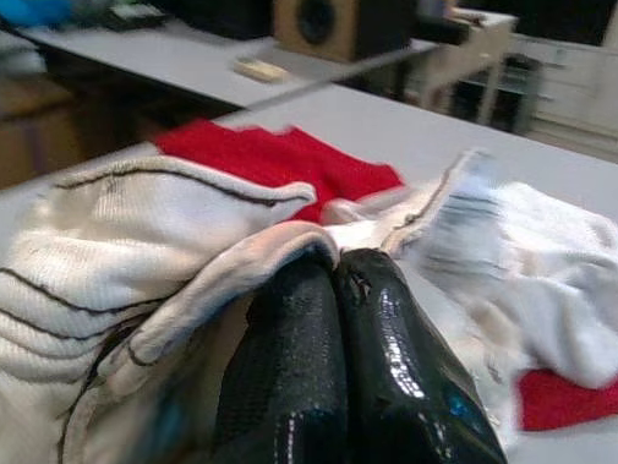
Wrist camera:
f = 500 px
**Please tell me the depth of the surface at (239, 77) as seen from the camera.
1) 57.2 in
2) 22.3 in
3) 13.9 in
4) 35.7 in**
4)

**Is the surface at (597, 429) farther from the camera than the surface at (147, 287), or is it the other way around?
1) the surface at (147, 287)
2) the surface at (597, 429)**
2)

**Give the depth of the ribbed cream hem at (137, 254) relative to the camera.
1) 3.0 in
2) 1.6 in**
1)

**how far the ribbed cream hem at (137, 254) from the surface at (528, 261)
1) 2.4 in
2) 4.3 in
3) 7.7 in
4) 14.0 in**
4)

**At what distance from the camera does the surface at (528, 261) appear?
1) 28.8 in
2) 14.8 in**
2)

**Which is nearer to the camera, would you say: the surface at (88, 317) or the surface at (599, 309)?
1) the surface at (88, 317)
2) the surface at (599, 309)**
1)

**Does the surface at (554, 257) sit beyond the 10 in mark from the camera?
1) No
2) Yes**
2)

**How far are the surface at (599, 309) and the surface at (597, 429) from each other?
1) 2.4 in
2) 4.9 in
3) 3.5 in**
3)

